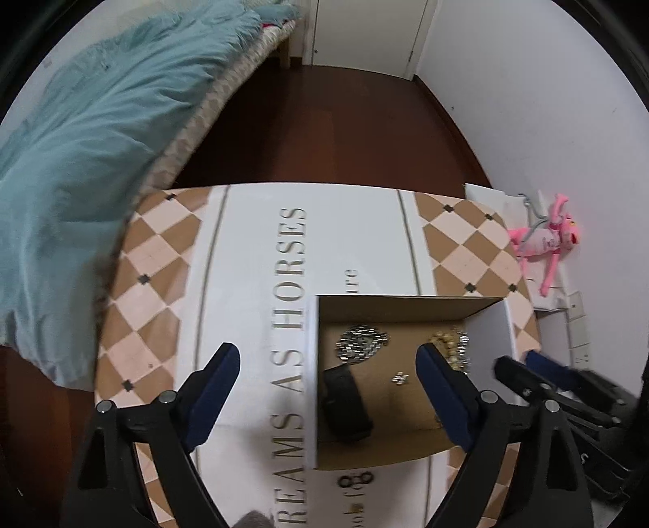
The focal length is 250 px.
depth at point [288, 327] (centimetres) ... 22.7
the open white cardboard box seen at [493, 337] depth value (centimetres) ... 19.4
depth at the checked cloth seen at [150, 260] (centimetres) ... 23.6
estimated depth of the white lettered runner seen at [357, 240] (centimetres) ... 27.4
